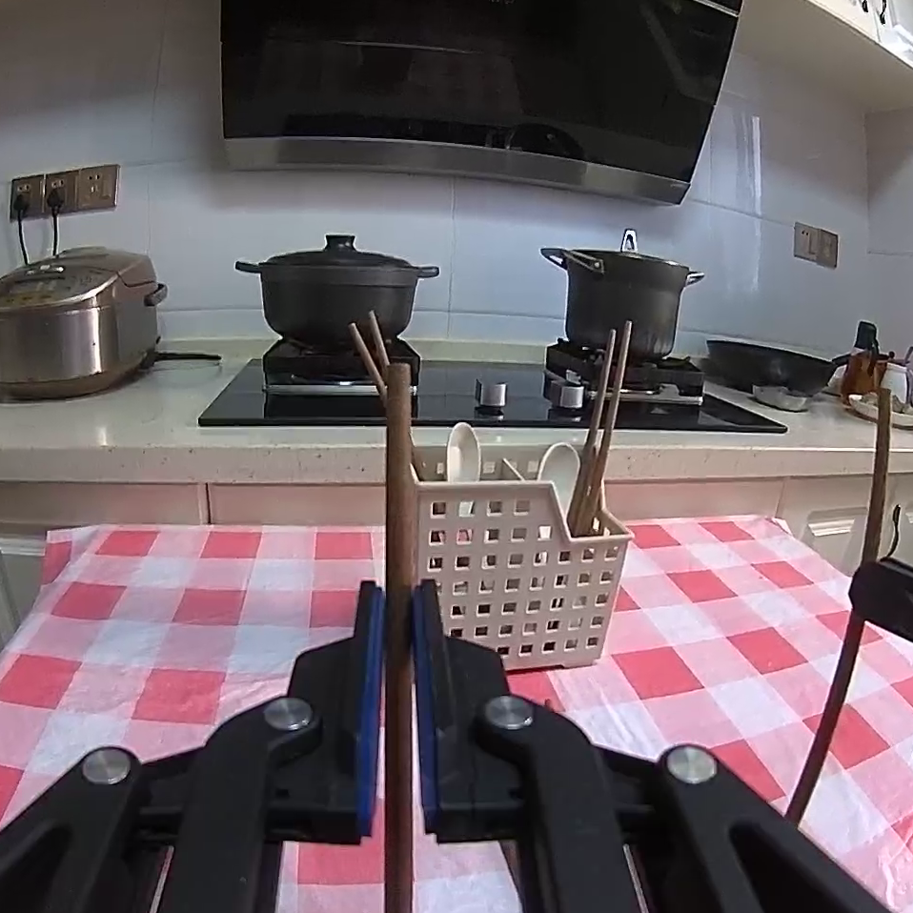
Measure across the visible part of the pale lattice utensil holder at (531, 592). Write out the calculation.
Real size ≈ 16.0 cm
Opposite edges: (523, 447), (523, 669)
Size in the image = 669 - 447 = 222 px
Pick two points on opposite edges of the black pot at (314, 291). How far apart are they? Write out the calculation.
Real size ≈ 26.4 cm
Opposite edges: (263, 305), (438, 271)
Size in the image = sqrt((438 - 263)^2 + (305 - 271)^2) = 178 px
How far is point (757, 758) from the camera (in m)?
0.288
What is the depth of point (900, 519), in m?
0.754
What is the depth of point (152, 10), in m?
0.878
